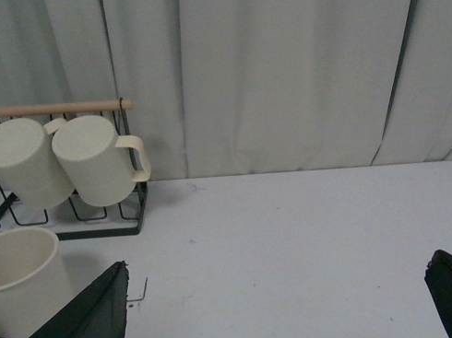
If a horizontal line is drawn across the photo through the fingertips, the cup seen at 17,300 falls below it.
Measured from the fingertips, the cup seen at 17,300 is 12.8 inches away.
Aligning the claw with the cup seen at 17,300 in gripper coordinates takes 8.1 inches to the left and 7.6 inches down.
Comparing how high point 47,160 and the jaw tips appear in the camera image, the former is higher.
